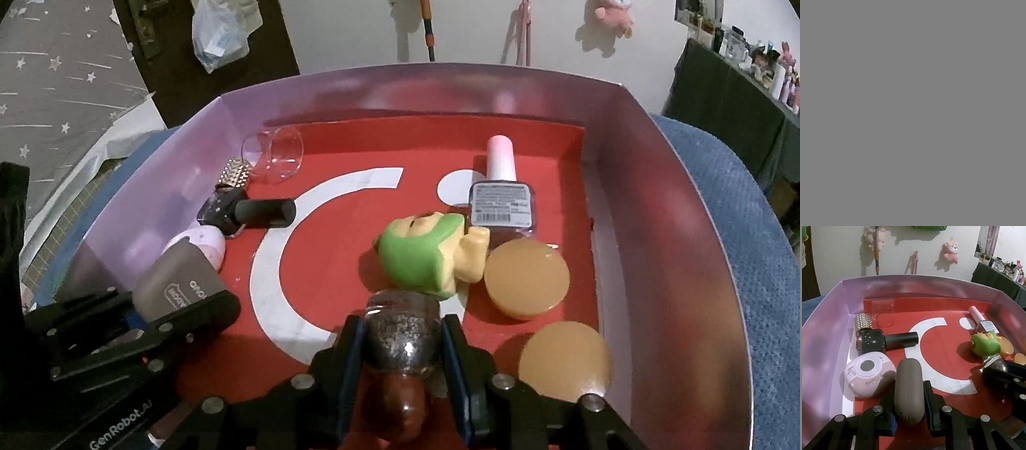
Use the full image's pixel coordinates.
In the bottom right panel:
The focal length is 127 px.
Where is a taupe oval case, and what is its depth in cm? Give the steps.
Pixel: (909, 393)
Endpoints: (894, 393), (923, 391)
Size in the image = √((923 − 894)² + (393 − 391)²) = 29 px
True size ≈ 2.0 cm
Distance from the camera = focal length × true size ÷ size in the image = 127 × 2.0 ÷ 29 = 8.8 cm
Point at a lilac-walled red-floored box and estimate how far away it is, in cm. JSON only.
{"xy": [816, 336], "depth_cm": 10.4}
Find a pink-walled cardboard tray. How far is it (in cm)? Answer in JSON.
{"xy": [810, 348], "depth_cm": 9.2}
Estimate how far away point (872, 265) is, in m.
1.005
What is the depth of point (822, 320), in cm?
11.4
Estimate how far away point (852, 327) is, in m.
0.183
